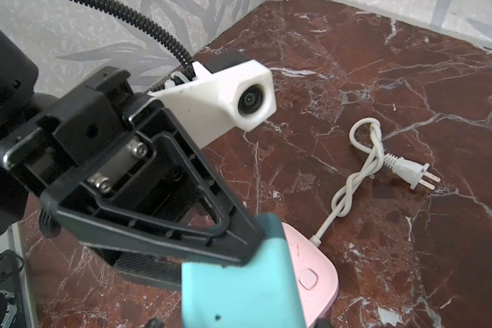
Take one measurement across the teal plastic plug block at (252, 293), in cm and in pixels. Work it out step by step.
True size: about 3.8 cm
Edge pixels: (182, 308), (296, 285)
Size in the image = sqrt((296 - 182)^2 + (308 - 285)^2) = 116 px
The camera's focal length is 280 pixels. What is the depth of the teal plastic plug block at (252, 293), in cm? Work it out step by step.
Depth = focal length * true size / size in the image = 280 * 3.8 / 116 = 9.2 cm
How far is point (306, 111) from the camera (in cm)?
44.2
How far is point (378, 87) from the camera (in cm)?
42.4
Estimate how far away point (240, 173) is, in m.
0.41
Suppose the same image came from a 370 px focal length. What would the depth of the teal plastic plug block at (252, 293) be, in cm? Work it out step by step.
Depth = focal length * true size / size in the image = 370 * 3.8 / 116 = 12.1 cm
